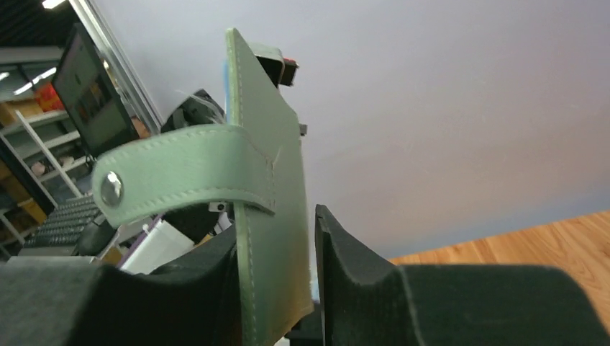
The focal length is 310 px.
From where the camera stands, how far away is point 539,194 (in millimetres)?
639

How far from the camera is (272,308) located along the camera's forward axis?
0.315 ft

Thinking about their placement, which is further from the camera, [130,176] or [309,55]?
[309,55]

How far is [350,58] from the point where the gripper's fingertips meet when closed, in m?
0.521

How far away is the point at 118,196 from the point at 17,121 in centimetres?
454.1

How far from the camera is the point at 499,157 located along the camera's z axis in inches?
24.64

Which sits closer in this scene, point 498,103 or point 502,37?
point 502,37

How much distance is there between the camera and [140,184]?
8.1 centimetres

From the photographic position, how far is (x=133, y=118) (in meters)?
0.677

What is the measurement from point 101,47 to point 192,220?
504mm

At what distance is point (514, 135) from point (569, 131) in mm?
94

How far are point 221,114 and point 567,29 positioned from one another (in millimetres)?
604

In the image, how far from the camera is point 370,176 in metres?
0.688

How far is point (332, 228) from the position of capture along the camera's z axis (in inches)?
4.31

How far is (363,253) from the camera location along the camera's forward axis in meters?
0.087

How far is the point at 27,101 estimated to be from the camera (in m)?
3.472

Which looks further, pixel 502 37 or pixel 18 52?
pixel 18 52

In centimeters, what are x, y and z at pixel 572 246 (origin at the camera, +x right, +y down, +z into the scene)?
(49.2, 13.7, 55.6)

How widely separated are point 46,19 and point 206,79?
4415mm

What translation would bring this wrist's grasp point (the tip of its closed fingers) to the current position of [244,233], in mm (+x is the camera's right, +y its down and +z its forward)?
(-11, -1, -59)

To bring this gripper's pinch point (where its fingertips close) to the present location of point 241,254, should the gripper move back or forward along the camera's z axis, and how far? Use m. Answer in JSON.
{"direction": "back", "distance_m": 0.062}

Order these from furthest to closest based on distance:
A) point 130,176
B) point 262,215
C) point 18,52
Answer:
1. point 18,52
2. point 262,215
3. point 130,176

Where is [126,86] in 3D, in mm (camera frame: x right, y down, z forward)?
(-381, -182, 665)

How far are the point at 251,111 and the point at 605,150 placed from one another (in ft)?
2.515

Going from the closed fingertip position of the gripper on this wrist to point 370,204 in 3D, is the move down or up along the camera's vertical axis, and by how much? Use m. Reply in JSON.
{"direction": "down", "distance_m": 0.057}

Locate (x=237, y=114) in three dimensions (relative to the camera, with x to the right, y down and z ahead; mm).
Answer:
(-21, -18, 101)

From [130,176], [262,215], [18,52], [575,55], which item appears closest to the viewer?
[130,176]
